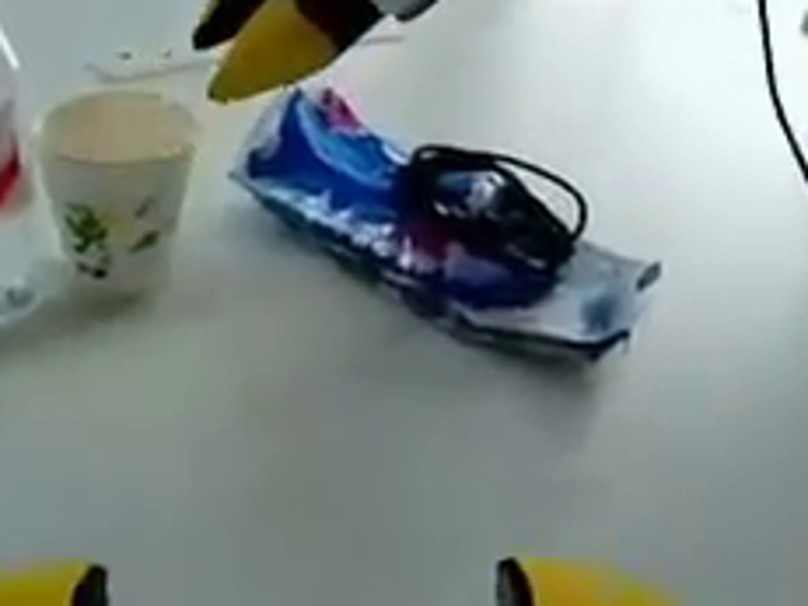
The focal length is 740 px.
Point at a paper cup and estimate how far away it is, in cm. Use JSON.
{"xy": [117, 183], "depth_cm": 29.9}
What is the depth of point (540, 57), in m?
0.68
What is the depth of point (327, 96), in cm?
44.3
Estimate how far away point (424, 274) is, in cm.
35.7
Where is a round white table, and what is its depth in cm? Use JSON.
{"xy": [218, 460], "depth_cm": 27.3}
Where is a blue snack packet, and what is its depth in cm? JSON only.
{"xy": [344, 187], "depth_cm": 39.0}
